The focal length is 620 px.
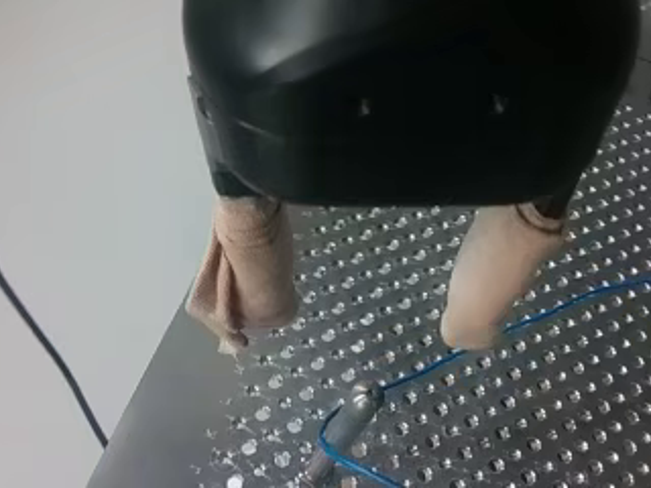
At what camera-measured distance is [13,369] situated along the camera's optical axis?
0.356 meters

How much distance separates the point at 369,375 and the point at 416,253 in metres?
0.096

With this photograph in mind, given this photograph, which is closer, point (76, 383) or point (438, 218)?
point (76, 383)

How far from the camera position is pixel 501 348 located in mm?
400

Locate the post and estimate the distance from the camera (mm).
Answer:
(346, 419), 232 mm

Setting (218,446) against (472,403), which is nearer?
(218,446)

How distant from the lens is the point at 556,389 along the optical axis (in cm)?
39.1

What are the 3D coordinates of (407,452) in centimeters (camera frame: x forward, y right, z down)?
(36.0, 4.8, 12.3)

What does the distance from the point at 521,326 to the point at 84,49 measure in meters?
0.382

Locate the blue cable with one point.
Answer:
(615, 287)

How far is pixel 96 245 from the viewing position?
0.401 metres

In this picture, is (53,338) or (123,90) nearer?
(53,338)

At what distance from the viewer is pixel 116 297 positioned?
0.385 metres

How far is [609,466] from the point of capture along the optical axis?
1.216ft

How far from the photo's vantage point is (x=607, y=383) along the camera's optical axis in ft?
1.314

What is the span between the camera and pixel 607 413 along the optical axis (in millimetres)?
388

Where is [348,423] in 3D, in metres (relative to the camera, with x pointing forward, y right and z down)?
(0.234, 0.009, 0.069)

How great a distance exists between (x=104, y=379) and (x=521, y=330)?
0.866ft

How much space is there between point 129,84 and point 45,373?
22.6 centimetres
